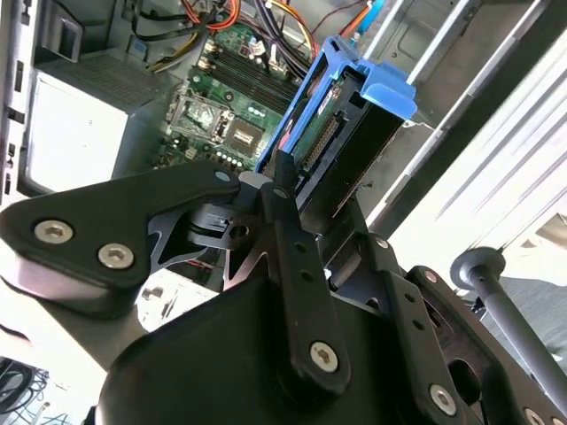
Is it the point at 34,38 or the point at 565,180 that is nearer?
the point at 34,38

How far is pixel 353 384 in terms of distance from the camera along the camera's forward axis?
0.069 m

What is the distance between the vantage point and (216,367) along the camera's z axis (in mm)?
61

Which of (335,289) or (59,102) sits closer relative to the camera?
(335,289)

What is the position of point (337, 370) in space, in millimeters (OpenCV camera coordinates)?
(10, 29, 63)

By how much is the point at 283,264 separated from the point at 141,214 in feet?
0.114

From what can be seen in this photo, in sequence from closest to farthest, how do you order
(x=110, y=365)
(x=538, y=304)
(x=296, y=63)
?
(x=110, y=365), (x=296, y=63), (x=538, y=304)

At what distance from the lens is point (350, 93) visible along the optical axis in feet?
0.397

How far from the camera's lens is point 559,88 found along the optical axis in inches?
15.98

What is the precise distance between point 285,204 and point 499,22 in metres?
0.310

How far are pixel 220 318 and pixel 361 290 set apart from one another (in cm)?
5.5

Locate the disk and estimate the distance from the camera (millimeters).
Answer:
[341, 133], 125 millimeters

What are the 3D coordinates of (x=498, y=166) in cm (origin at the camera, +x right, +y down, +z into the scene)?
(28.5, -5.9, 45.9)

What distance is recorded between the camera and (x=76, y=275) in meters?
0.062

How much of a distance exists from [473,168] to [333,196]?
40.2 cm

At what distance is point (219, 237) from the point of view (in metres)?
0.113

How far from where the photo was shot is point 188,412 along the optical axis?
0.174 feet

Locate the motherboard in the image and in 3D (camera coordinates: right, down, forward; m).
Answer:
(226, 110), at (-0.069, -0.124, 0.432)

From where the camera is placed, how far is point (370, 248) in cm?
11.9
